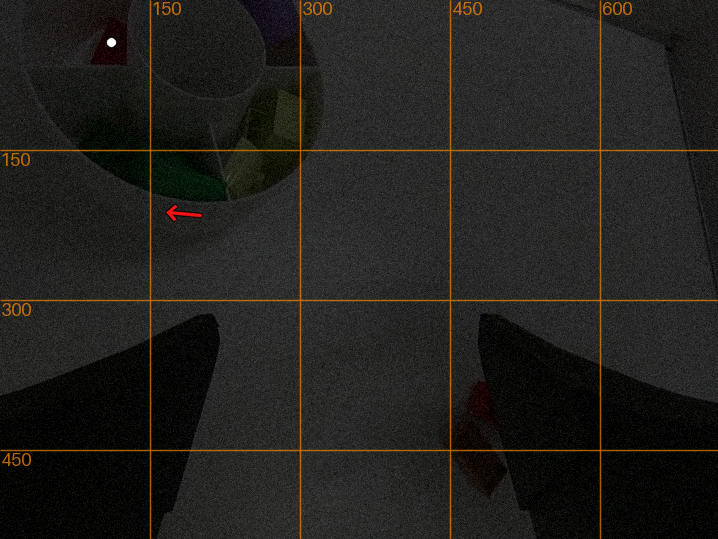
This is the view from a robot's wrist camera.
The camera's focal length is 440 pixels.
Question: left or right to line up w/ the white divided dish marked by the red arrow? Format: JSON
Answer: {"value": "left"}

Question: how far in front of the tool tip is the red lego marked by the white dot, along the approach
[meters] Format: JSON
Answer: {"value_m": 0.194}

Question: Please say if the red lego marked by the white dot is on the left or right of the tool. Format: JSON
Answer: {"value": "left"}

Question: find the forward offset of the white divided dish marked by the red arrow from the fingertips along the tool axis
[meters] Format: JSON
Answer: {"value_m": 0.087}

